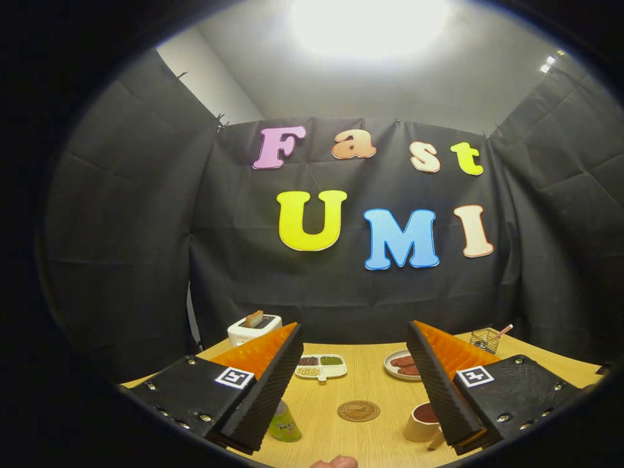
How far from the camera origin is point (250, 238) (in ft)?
2.896

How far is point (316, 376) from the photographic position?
1.455ft

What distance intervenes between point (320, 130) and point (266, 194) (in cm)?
46.2

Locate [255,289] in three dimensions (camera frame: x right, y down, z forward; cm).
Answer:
(-24.7, 25.9, 84.6)

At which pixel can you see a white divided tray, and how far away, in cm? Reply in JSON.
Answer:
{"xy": [320, 366], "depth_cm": 50.1}

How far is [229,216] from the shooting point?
91.5 centimetres

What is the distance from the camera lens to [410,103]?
139.1 cm

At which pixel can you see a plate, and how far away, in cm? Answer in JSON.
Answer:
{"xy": [398, 366], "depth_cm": 44.4}

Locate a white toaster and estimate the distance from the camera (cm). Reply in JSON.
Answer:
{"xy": [246, 334], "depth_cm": 46.1}

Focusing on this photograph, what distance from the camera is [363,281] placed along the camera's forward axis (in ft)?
2.615

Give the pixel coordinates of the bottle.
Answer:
(285, 424)

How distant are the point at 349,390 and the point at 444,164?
111.0 cm

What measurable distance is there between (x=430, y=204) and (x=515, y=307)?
734 mm

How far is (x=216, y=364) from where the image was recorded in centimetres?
7.3

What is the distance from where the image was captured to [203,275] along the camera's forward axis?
2.830 feet

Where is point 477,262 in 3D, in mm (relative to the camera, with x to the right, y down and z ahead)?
(722, 145, 727)

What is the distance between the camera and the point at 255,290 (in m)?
0.845

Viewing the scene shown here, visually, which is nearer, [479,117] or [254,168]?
[254,168]

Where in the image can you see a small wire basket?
[487,339]

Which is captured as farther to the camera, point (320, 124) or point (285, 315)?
point (320, 124)

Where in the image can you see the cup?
[420,422]

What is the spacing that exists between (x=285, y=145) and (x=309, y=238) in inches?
21.61

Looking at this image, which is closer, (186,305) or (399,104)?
(186,305)
